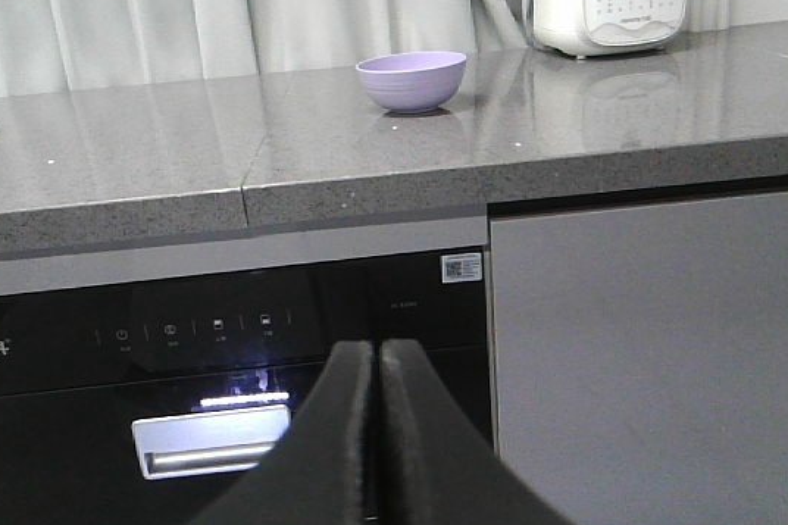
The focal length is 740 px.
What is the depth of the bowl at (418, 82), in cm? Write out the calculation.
Actual size ≈ 11.4 cm
Endpoints: (362, 82), (459, 82)
Size in the image = 459 − 362 = 97 px
Distance from the camera = focal length × actual size ÷ size in the image = 740 × 11.4 ÷ 97 = 87.0 cm
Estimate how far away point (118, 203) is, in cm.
67.5
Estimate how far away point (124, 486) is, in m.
0.809
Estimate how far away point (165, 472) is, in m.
0.805
